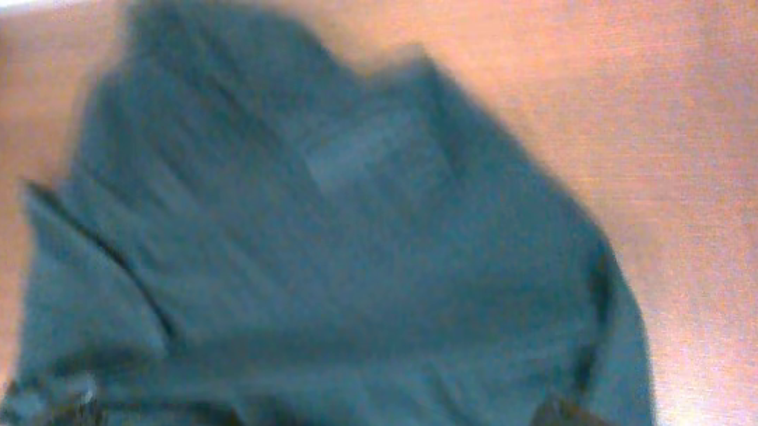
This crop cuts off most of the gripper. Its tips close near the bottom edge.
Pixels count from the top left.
Question: The fabric at 328,287 within 20 centimetres of the fingers' ends? Answer yes or no.
Answer: no

